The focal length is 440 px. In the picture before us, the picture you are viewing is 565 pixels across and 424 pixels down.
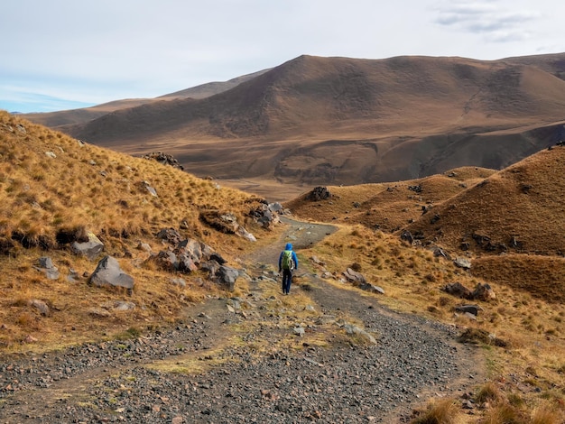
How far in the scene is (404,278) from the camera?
28438 mm

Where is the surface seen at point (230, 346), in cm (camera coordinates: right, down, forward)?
(-139, 361, 1176)

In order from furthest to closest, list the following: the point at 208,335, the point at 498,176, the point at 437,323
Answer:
the point at 498,176, the point at 437,323, the point at 208,335

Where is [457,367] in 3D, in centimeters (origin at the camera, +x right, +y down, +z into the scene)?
(521, 465, 1311)

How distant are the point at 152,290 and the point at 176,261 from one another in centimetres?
334

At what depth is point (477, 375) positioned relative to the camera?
12.6 metres

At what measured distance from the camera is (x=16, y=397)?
7660 millimetres

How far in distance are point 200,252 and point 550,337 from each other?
56.6 feet

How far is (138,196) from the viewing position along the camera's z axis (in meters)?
26.1

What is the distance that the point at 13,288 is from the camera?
1202 centimetres

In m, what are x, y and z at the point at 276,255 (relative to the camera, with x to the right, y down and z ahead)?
(-0.37, 2.76, 27.69)

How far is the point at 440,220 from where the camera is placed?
53.2 metres

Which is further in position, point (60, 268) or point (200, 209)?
point (200, 209)

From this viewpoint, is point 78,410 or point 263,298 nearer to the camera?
point 78,410

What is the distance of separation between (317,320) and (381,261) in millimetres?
16093

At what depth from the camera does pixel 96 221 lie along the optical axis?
715 inches

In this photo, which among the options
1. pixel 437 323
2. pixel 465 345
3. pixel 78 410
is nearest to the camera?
pixel 78 410

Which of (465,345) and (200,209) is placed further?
(200,209)

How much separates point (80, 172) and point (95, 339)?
16023 millimetres

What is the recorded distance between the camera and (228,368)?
10281 mm

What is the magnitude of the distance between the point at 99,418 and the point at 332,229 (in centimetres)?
3526

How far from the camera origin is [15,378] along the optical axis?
8336 mm

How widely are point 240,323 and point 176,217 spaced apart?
13.0 metres
